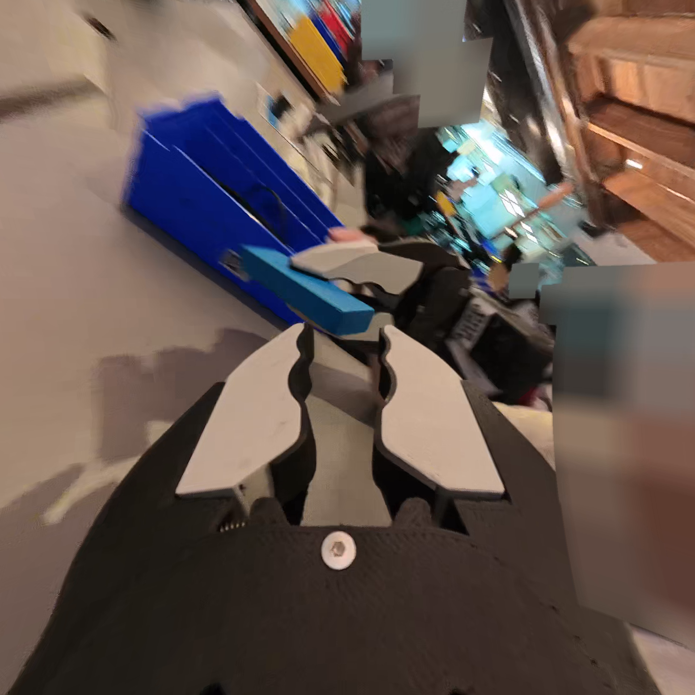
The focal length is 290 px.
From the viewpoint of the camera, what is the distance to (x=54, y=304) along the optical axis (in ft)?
0.774

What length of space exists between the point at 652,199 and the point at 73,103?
7099 mm

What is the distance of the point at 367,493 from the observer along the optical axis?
1.328 feet

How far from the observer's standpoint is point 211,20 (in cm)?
89.4

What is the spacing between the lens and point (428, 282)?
0.719ft

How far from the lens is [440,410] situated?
0.083m

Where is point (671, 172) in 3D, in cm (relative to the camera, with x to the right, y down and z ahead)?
(481.3, -260.1, 433.4)

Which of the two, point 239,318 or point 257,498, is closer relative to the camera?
point 257,498

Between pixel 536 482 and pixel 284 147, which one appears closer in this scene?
pixel 536 482

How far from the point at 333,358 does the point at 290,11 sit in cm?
238.7

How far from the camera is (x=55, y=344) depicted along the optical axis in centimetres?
22.5

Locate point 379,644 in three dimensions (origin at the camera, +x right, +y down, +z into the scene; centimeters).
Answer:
(0.4, 4.1, 4.0)

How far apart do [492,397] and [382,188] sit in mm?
2042

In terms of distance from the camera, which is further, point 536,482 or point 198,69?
point 198,69

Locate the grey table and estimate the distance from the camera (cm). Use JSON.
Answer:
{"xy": [75, 300], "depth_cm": 24.8}

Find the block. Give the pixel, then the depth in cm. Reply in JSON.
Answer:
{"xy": [300, 289], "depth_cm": 15.5}

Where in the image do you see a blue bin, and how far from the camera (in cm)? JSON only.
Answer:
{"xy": [210, 210], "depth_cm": 32.2}

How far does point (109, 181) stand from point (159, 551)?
0.425 m

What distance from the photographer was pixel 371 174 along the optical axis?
1851 mm

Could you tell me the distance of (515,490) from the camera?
6.3cm
